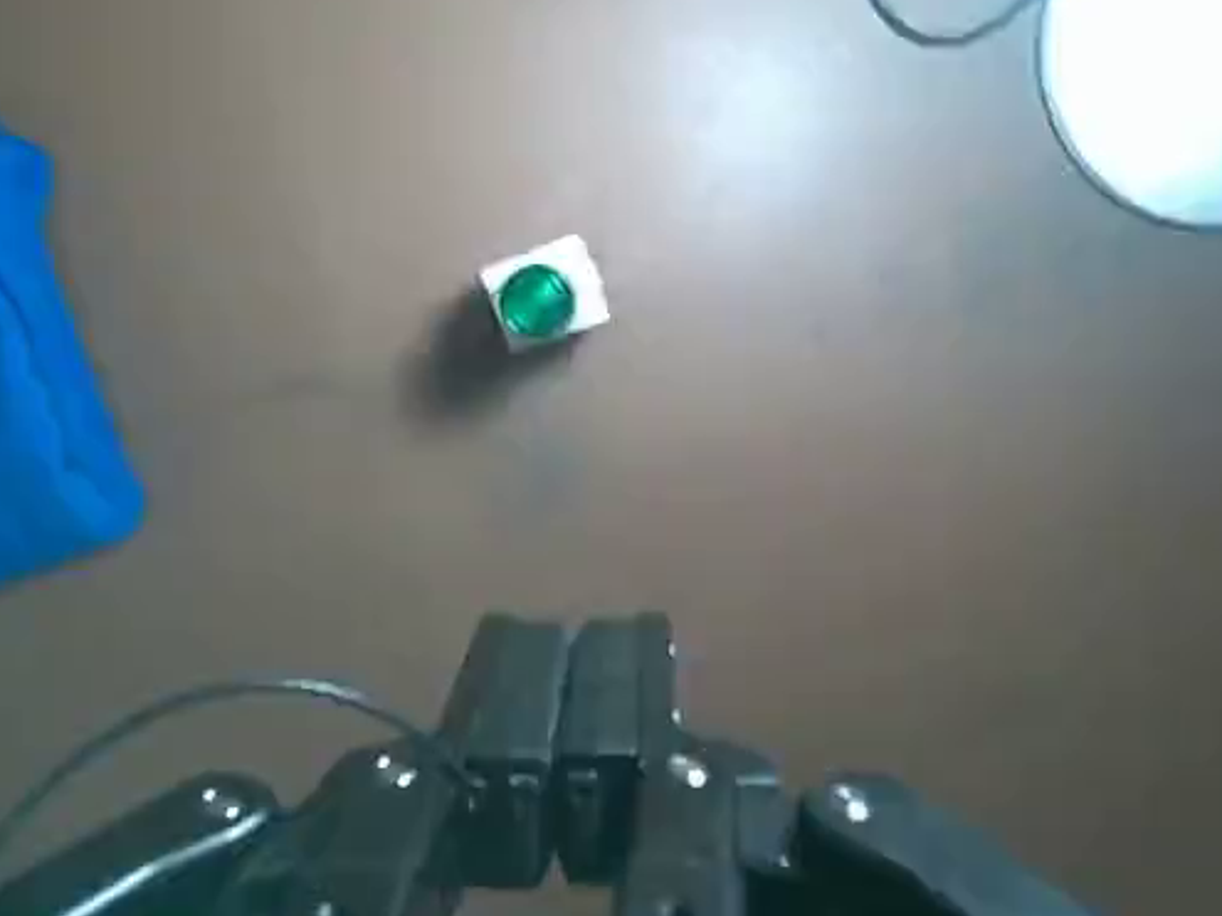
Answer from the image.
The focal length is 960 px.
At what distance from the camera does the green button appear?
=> 0.292 m
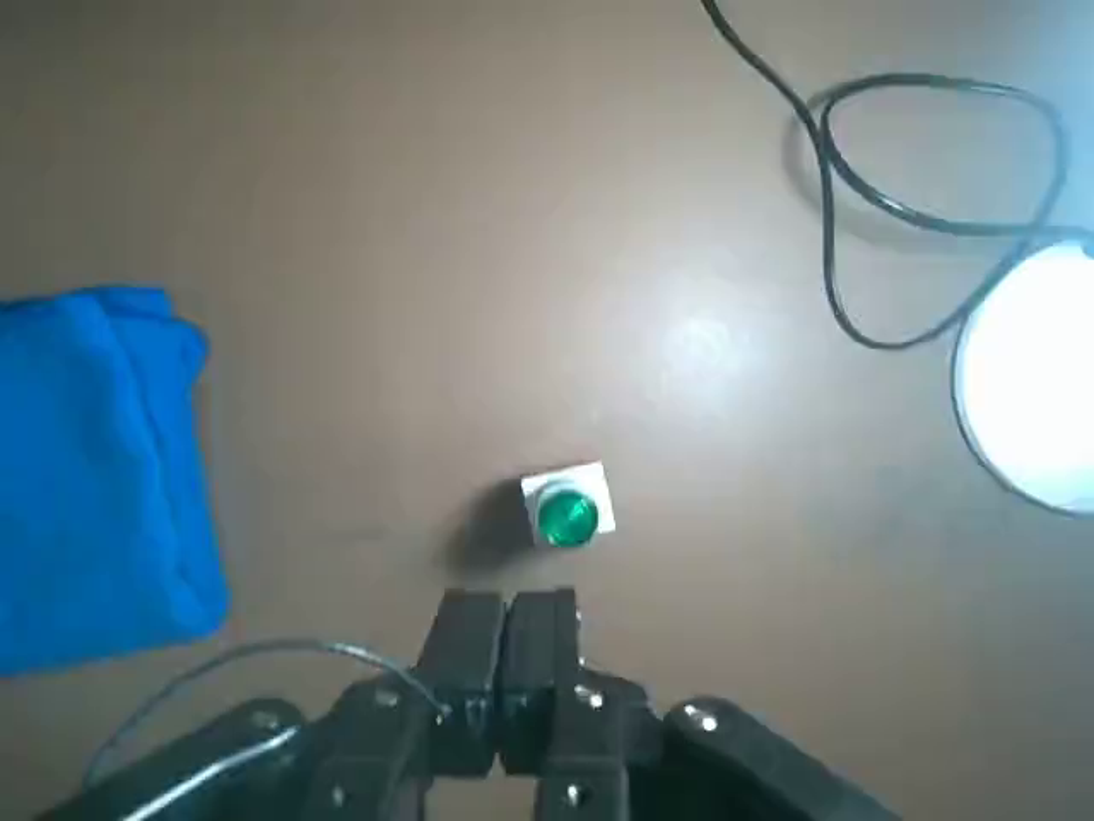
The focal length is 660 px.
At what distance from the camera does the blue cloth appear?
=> 0.311 m
